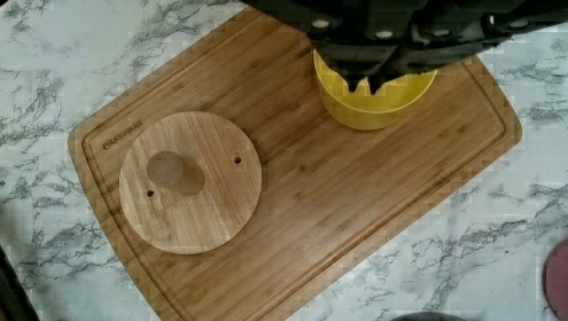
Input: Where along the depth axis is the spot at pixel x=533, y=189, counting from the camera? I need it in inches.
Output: Depth: 17 in.
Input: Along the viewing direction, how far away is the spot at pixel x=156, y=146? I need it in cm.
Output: That's 42 cm.
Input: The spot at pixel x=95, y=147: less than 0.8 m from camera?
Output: Yep
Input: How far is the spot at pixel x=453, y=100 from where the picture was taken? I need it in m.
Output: The camera is 0.44 m from the spot at pixel x=453, y=100.
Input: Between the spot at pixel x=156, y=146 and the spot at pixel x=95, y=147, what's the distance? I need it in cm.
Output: I get 8 cm.
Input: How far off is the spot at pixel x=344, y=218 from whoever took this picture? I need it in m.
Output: The camera is 0.42 m from the spot at pixel x=344, y=218.
